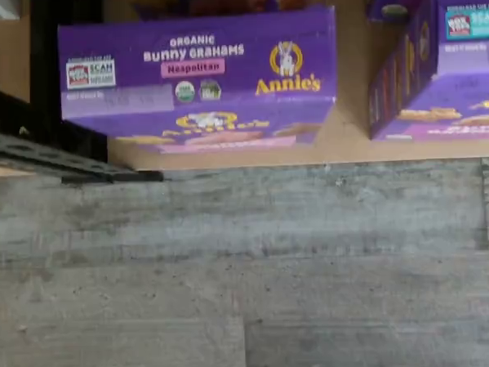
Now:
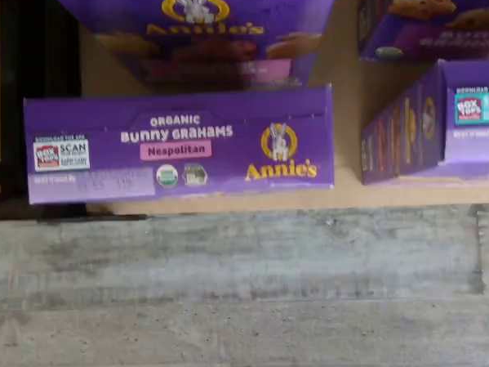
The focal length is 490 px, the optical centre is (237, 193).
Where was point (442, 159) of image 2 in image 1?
[436, 72]
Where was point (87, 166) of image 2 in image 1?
[114, 83]
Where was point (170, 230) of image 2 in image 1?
[186, 192]
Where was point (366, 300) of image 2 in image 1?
[375, 256]
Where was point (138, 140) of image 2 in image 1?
[159, 60]
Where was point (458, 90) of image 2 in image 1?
[448, 8]
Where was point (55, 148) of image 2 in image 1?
[86, 68]
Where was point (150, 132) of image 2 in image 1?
[170, 51]
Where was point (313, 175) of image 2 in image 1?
[317, 89]
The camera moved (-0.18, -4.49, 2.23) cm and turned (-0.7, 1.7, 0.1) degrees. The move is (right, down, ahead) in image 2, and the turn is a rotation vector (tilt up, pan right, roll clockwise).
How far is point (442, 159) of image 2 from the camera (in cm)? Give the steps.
Match in image 1: (436, 72)
Lens distortion: small
Corrected for the turn = (436, 72) rotated by (0.7, -1.7, -0.1) degrees = (420, 67)
Parallax in y = 67 - 159 = -92 px
Pixels from centre = 67 - 193 = -126 px
Depth = (focal length * move down - pixels from centre * move ahead) / parallax = (490 * (-4.49) - (-126) * 2.23) / (-92) = (-2200.1 - (-280.98)) / (-92) = -1919.12 / (-92) = 20.9 cm
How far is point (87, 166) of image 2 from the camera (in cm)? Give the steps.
Match in image 1: (114, 83)
Lens distortion: small
Corrected for the turn = (114, 83) rotated by (0.7, -1.7, -0.1) degrees = (98, 76)
Parallax in y = 76 - 166 = -90 px
Pixels from centre = 76 - 193 = -117 px
Depth = (focal length * move down - pixels from centre * move ahead) / parallax = (490 * (-4.49) - (-117) * 2.23) / (-90) = (-2200.1 - (-260.91)) / (-90) = -1939.19 / (-90) = 21.5 cm
